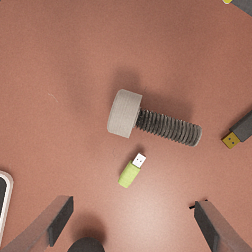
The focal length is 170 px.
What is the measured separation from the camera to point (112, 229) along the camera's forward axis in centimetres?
18.5

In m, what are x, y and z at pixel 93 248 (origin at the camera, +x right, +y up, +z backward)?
(-0.030, -0.115, -0.163)

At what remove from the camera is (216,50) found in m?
0.154

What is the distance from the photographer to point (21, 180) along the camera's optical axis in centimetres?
18.3

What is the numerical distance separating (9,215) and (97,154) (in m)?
0.118

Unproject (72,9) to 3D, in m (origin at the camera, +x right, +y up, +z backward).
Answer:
(-0.047, 0.103, -0.158)

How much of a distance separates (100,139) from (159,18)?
123 millimetres

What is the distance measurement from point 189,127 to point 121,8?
11.9 cm

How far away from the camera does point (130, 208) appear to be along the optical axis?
180 mm

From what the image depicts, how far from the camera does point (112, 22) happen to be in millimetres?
157

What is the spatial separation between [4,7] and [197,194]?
0.253 metres

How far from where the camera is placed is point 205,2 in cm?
15.0

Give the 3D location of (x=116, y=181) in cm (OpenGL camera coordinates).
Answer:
(-1.0, -5.7, -17.7)

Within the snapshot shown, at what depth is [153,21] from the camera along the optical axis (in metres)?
0.155

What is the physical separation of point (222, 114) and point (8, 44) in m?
0.209

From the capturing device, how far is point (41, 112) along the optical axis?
17.2 centimetres

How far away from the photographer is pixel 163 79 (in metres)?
0.161
